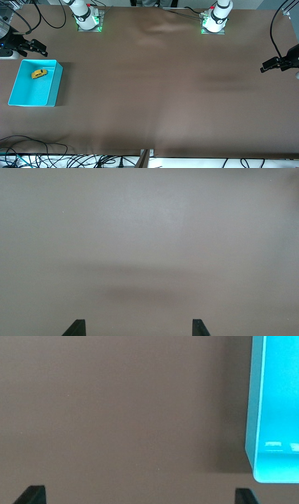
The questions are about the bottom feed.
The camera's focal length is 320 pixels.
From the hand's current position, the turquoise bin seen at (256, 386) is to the right.
